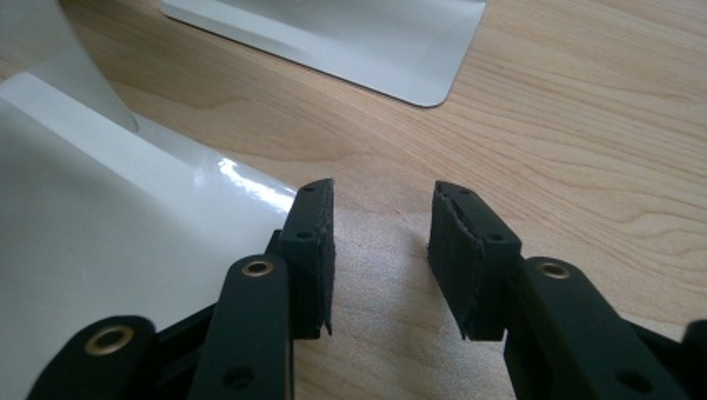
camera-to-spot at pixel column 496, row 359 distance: 9.8 cm
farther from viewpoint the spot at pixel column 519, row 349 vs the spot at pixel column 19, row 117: the spot at pixel column 19, row 117
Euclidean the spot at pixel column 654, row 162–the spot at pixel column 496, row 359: 10.4 cm
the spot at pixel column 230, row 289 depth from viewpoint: 6.2 cm
